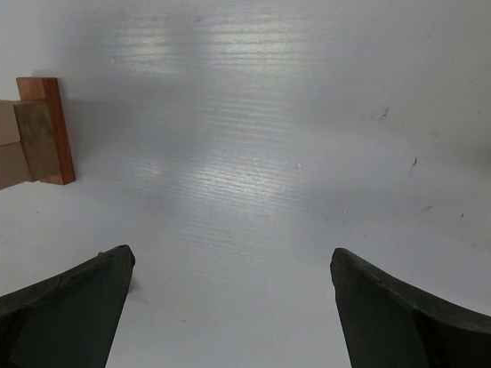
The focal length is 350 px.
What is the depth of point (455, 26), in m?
0.182
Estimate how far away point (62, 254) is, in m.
0.362
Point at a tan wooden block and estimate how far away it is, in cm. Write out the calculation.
Location: (7, 168)
Edge pixels: (2, 146), (11, 185)
Span in the image = sqrt((11 - 2)^2 + (185 - 146)^2) = 40 px
Physical span: about 2.9 cm
Depth = focal length * physical span / span in the image = 350 * 2.9 / 40 = 25.4 cm
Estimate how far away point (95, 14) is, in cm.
25.1
